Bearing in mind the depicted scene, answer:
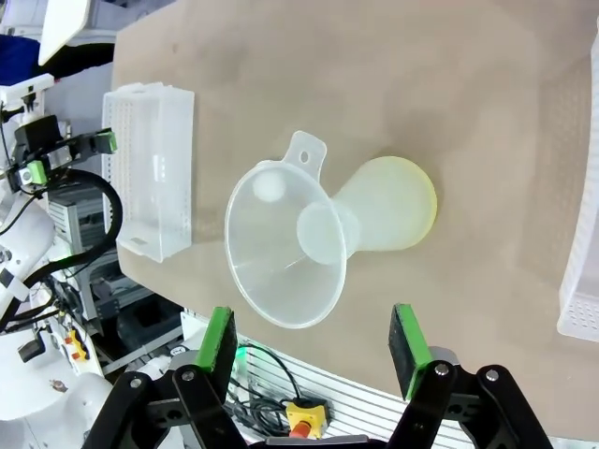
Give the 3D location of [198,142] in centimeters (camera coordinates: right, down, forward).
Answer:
(-16.7, -14.5, 52.5)

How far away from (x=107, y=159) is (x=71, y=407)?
50.6 centimetres

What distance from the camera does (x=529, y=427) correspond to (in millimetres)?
66

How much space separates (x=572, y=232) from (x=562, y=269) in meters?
0.04

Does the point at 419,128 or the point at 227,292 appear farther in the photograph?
the point at 227,292

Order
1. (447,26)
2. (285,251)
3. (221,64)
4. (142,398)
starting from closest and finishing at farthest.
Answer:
(142,398) < (285,251) < (447,26) < (221,64)

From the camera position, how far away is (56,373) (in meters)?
2.92

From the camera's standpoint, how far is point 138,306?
206.0 centimetres

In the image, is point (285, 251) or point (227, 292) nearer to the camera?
point (285, 251)

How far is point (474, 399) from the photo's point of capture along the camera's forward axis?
87mm

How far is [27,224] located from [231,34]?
0.44 m

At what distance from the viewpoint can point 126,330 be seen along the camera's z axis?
196.9cm

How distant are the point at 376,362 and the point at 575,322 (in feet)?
0.88

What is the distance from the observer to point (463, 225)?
0.34m

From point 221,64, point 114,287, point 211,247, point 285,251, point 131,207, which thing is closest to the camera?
point 285,251

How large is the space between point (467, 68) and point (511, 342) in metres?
0.31

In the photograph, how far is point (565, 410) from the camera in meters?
0.29

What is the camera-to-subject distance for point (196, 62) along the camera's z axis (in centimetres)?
49.4

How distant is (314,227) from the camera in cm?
24.4

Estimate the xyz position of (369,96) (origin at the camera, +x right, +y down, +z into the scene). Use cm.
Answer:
(7.8, -15.5, 36.4)

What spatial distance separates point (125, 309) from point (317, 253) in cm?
219.6

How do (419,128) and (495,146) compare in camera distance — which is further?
(419,128)

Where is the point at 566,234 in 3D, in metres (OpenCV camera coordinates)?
(0.277, 0.003, 0.277)
